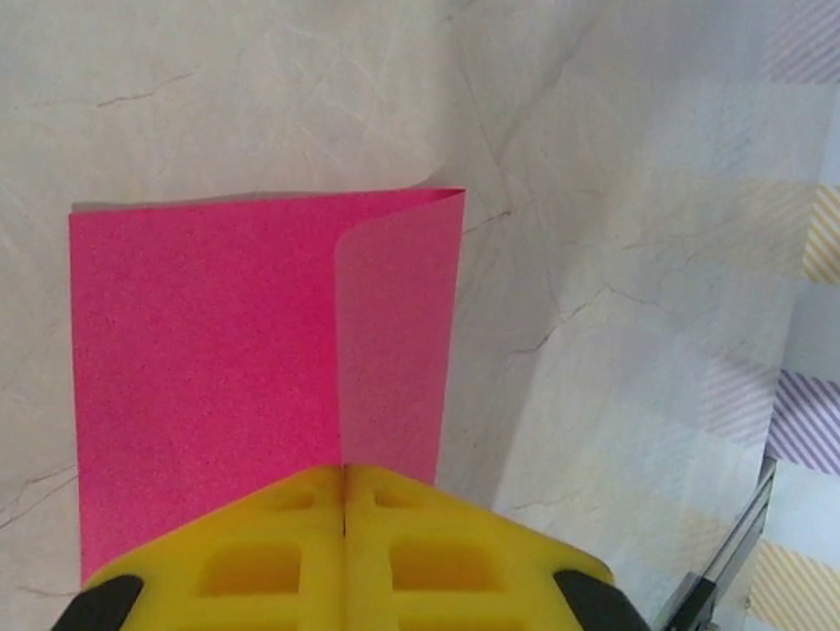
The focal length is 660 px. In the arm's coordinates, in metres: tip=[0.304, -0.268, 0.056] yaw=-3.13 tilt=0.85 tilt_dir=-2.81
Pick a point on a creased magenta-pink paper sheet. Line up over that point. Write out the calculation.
Creased magenta-pink paper sheet: at (259, 341)
Where the gripper would land: (195, 424)
Gap right in the image ~ 0.015 m
Gap up in the image ~ 0.012 m
Image right, in the arm's axes = (cos(yaw), sin(yaw)) = (cos(-3.13), sin(-3.13)) = (-1.000, -0.012)
Image up, in the arm's axes = (-sin(yaw), cos(yaw)) = (0.012, -1.000)
Move = gap right * image right + gap up * image up = 0.015 * (-1.000, -0.012) + 0.012 * (0.012, -1.000) = (-0.015, -0.012) m
Target = tip + move = (0.304, -0.268) + (-0.015, -0.012) = (0.289, -0.280) m
Length of the move = sqrt((-0.015)**2 + (-0.012)**2) = 0.019 m
Lined up before moving (within 0.02 m)? 0.019 < 0.02, so yes
